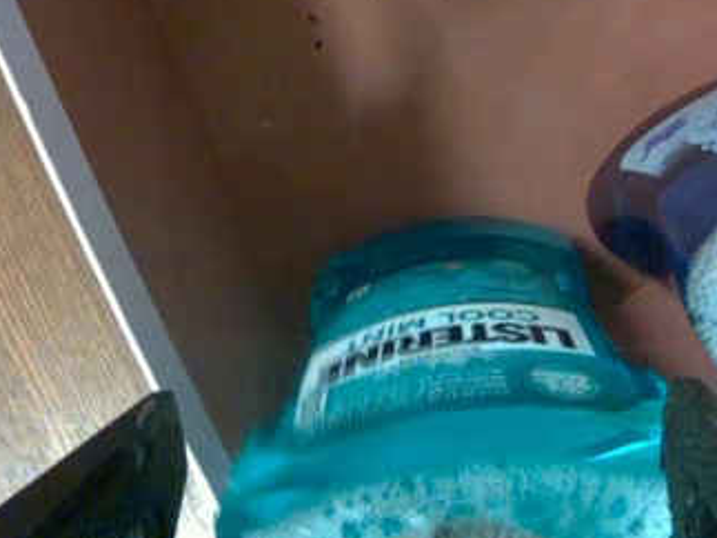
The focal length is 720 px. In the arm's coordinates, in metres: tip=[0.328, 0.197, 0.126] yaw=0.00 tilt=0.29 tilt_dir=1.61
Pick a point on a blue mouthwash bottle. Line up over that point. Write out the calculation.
Blue mouthwash bottle: at (431, 441)
Spot straight below the gripper: (399, 221)
Offset right in the picture ≈ 0.006 m
Offset up in the picture ≈ -0.008 m
Picture right, in the arm's axes = (cos(yaw), sin(yaw)) = (cos(0.00), sin(0.00)) = (1.000, 0.000)
Picture up, in the arm's axes = (-sin(yaw), cos(yaw)) = (0.000, 1.000)
Move = offset right × picture right + offset up × picture up = 0.006 × (1.000, 0.000) + (-0.008) × (0.000, 1.000) = (0.006, -0.008) m
Goal = tip + move = (0.328, 0.197) + (0.006, -0.008) = (0.334, 0.189) m
Length of the move = √(0.006² + (-0.008)²) = 0.010 m
Lined up before the move (within 0.02 m)? 0.010 < 0.02, so yes
